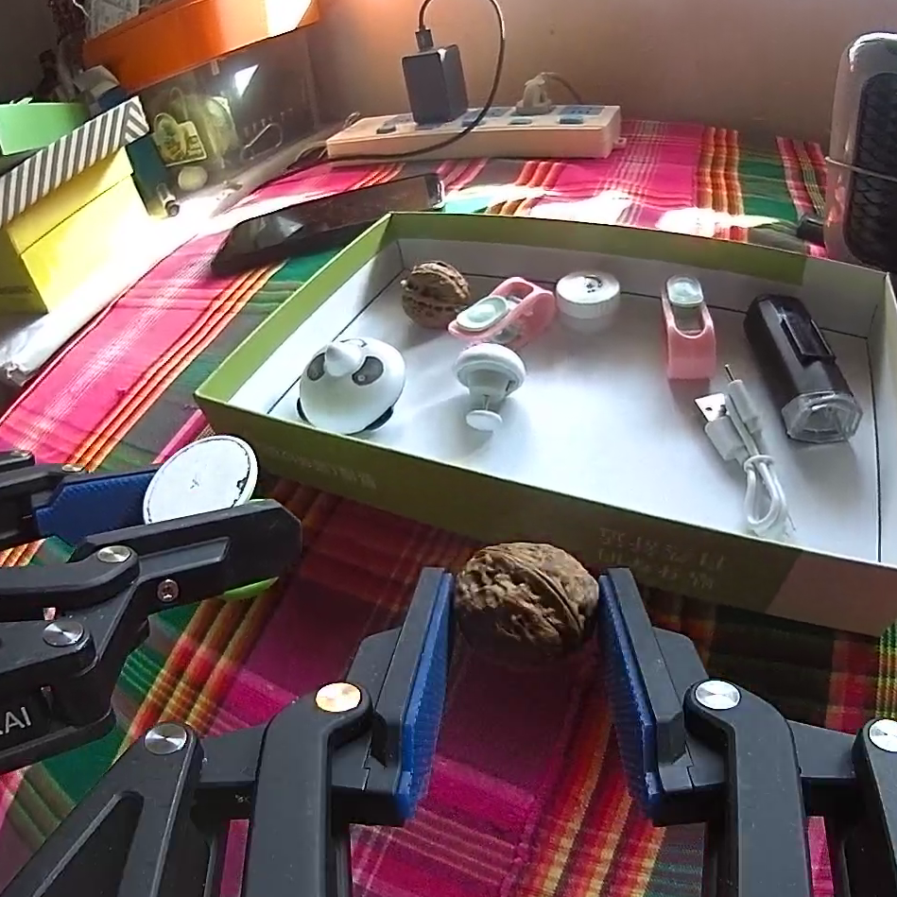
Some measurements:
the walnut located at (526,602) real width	2.8 cm
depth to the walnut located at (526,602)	10.6 cm
